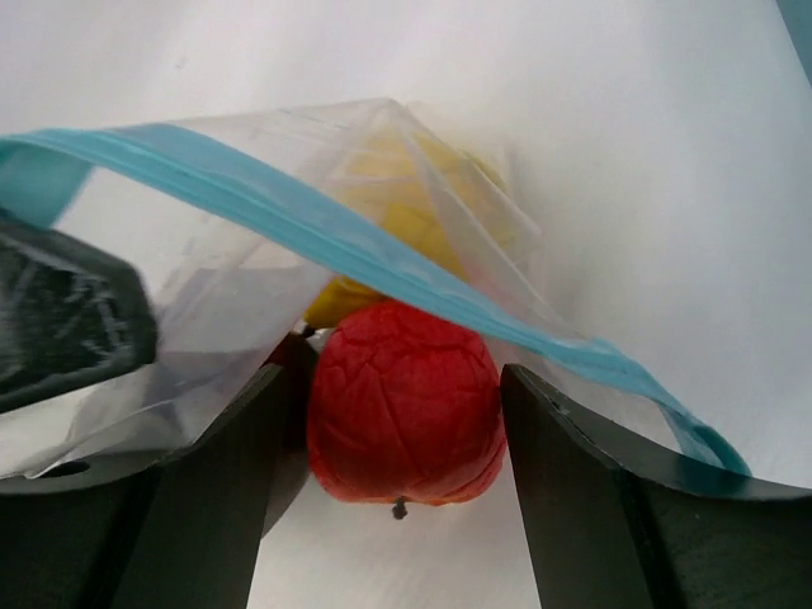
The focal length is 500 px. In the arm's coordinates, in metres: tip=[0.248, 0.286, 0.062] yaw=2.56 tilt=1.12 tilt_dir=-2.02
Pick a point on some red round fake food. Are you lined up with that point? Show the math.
Red round fake food: pixel (404, 412)
Going straight down, the gripper lands at: (393, 376)
Gap right in the image ≈ 0.009 m
Gap up in the image ≈ -0.011 m
Image right, in the arm's axes = (cos(yaw), sin(yaw)) = (cos(2.56), sin(2.56)) = (-0.836, 0.549)
Image up, in the arm's axes = (-sin(yaw), cos(yaw)) = (-0.549, -0.836)
Move = gap right * image right + gap up * image up = 0.009 * (-0.836, 0.549) + (-0.011) * (-0.549, -0.836) = (-0.001, 0.014) m
Goal = tip + move = (0.248, 0.286) + (-0.001, 0.014) = (0.247, 0.300) m
Length of the move = sqrt((-0.001)^2 + 0.014^2) = 0.014 m
Lined up (within 0.02 m)? 0.014 < 0.02, so yes
